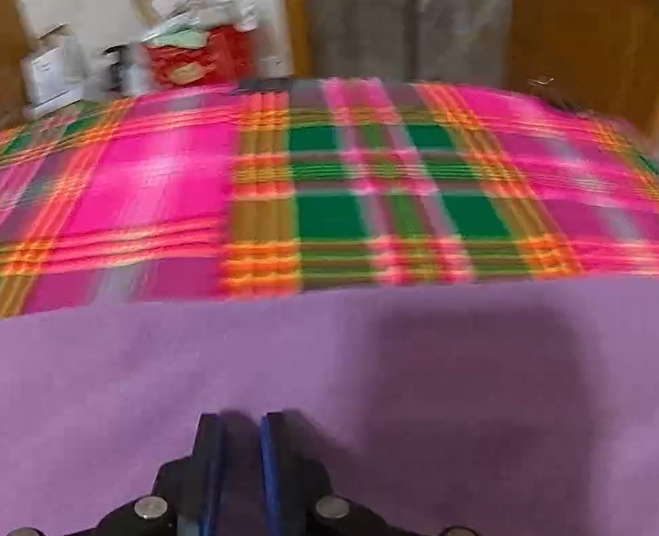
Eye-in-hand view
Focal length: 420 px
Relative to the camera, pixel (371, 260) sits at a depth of 17.7 cm.
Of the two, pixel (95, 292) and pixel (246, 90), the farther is pixel (246, 90).
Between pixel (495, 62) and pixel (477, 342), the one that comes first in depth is pixel (477, 342).
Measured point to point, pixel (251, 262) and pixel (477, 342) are 9.8 cm apart.
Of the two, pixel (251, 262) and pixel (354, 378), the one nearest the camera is pixel (354, 378).
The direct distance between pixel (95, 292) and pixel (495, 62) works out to 180.7 cm.
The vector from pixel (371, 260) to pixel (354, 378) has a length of 6.0 cm.
